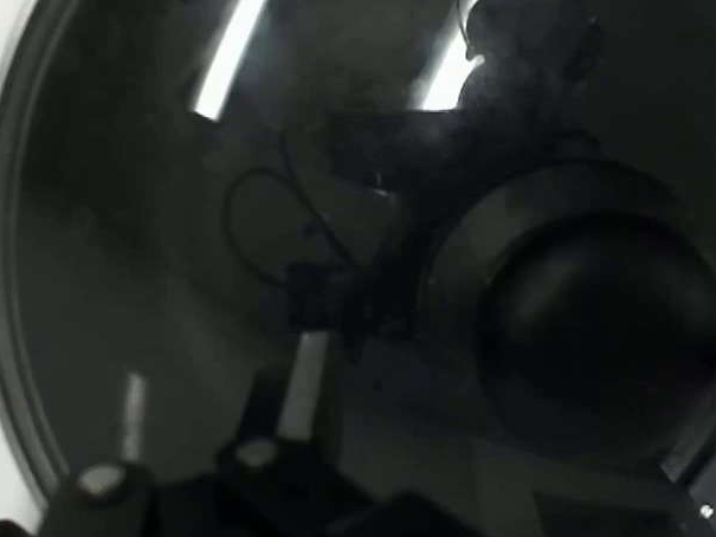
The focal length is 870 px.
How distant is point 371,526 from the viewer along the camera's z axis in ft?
0.308

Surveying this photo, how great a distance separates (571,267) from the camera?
144 mm

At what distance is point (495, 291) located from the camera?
14.8cm

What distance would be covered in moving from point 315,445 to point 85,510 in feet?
0.104

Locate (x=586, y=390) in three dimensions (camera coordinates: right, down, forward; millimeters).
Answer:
(40, 21, 149)

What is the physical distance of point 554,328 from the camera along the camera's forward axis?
0.146 metres

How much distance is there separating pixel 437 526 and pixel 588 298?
64mm

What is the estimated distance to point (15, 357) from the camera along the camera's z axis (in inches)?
8.49

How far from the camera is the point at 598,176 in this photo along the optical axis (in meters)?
0.154

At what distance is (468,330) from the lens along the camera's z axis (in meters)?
0.153

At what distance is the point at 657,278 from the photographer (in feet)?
0.474

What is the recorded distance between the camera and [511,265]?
147 millimetres

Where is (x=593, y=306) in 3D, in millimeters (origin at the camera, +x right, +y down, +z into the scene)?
(40, 7, 145)

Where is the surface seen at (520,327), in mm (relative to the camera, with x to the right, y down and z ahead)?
(28, 10, 147)
